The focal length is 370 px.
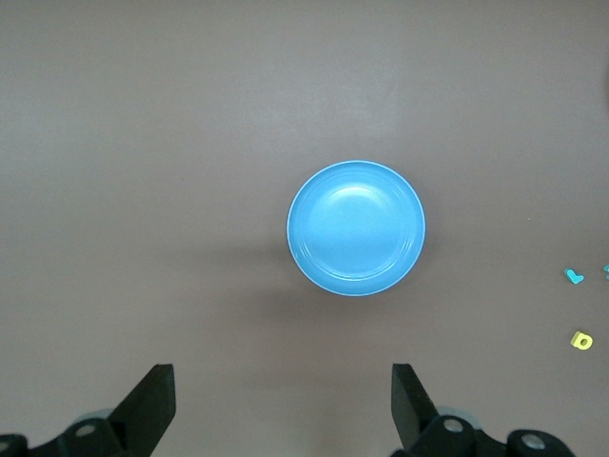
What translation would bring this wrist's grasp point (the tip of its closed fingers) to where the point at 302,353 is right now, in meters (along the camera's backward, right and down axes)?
(-0.429, 0.002, 0.132)

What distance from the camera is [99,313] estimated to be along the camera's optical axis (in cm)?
59.6

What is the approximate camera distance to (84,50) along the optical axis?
52.6 centimetres

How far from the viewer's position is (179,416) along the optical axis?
0.621 m

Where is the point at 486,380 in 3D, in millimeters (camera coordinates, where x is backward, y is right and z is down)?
(-586, 287, 237)

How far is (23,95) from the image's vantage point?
1.774 ft

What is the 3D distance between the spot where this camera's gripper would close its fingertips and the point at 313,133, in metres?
0.422

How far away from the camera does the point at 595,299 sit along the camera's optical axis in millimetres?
556

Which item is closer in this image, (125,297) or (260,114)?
(260,114)

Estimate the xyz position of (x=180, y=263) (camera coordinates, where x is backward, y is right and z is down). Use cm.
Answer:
(-57.5, -19.9, 4.8)

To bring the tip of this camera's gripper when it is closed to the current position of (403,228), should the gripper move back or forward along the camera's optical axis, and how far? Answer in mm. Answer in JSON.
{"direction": "forward", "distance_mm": 376}

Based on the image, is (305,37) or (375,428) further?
(375,428)

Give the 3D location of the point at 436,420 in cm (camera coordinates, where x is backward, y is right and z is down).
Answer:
(-11.0, 3.9, 5.7)

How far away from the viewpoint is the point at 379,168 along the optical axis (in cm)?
51.7

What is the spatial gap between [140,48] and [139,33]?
0.019m

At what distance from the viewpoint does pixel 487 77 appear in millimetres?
508

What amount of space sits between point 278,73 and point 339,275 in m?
0.305

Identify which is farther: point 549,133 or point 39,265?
point 39,265

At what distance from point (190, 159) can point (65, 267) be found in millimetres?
273

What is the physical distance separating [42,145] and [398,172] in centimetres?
53.5

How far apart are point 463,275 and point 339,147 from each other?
0.887 feet

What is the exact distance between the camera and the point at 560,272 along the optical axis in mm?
551

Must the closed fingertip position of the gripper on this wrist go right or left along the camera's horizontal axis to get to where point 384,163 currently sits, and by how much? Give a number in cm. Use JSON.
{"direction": "right", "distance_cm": 12.3}

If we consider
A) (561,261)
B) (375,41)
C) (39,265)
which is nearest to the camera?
(375,41)

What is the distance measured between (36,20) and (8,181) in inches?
9.42

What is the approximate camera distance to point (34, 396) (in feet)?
2.056

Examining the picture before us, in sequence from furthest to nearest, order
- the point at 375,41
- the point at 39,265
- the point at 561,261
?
the point at 39,265 > the point at 561,261 > the point at 375,41
